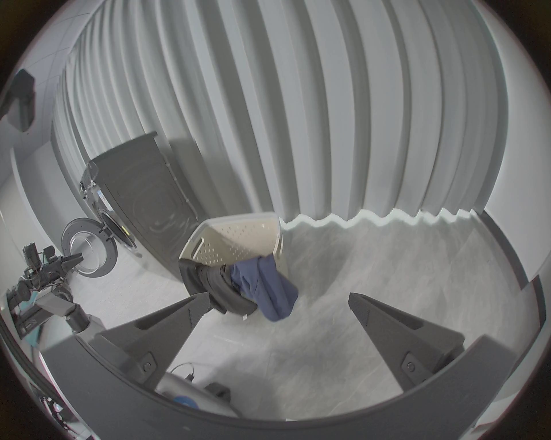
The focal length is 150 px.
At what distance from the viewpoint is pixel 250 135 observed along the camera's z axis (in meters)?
0.734

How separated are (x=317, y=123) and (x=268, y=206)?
596mm

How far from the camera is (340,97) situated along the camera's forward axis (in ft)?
1.678

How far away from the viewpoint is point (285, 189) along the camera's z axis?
2.849ft

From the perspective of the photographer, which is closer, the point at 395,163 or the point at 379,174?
the point at 395,163

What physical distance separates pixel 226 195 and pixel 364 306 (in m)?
1.014

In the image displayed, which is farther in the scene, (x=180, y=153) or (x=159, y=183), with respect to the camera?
(x=180, y=153)

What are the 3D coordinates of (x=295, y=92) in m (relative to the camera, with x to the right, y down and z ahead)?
(0.088, -0.570, 0.537)

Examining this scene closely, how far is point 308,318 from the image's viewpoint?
54.7 centimetres

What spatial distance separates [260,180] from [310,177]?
299mm

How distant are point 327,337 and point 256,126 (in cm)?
101.1

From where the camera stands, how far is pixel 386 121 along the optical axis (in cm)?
51.9

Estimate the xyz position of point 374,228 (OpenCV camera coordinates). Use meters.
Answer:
(0.625, 0.058, 0.845)

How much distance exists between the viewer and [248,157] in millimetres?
782

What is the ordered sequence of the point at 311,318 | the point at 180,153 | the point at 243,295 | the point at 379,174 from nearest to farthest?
1. the point at 243,295
2. the point at 311,318
3. the point at 379,174
4. the point at 180,153

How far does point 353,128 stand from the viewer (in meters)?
0.562

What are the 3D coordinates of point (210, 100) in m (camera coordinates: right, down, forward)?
(-0.367, -0.669, 0.655)

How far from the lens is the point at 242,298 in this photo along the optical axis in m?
0.477

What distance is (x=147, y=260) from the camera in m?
0.708

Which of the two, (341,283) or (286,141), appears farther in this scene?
(286,141)

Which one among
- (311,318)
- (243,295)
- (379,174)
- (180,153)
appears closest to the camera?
(243,295)

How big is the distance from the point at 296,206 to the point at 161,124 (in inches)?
41.40

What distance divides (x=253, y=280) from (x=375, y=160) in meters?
0.820
